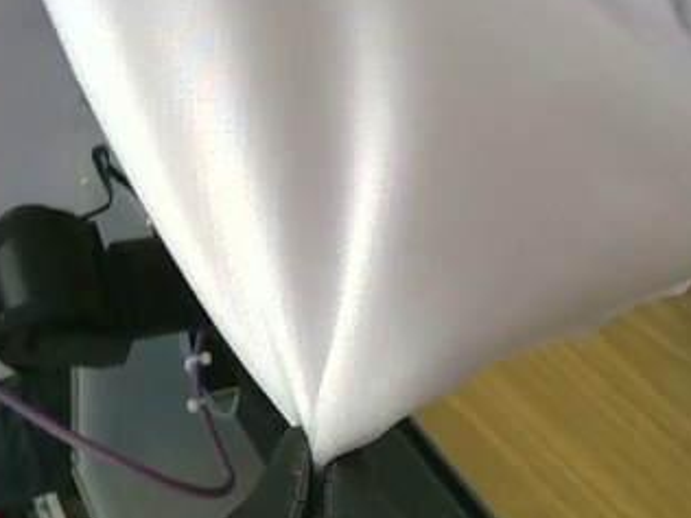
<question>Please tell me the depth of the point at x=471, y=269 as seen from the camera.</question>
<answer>~14.4 centimetres.</answer>
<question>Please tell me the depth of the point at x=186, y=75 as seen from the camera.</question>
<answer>~15.3 centimetres.</answer>
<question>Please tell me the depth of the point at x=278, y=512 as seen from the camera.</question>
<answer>~10.0 centimetres.</answer>
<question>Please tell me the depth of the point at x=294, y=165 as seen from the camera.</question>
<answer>~14.7 centimetres.</answer>
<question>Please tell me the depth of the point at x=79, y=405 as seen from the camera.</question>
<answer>~94.9 centimetres.</answer>
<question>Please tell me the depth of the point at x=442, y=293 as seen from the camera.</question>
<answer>~14.1 centimetres.</answer>
